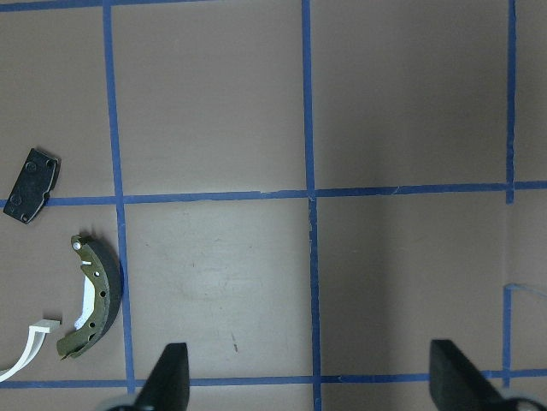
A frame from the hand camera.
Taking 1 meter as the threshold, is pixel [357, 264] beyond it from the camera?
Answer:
no
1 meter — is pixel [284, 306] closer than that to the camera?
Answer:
yes
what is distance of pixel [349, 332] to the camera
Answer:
~0.502 meters
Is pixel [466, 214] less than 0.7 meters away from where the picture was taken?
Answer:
yes
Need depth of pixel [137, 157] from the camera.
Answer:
~0.490 meters
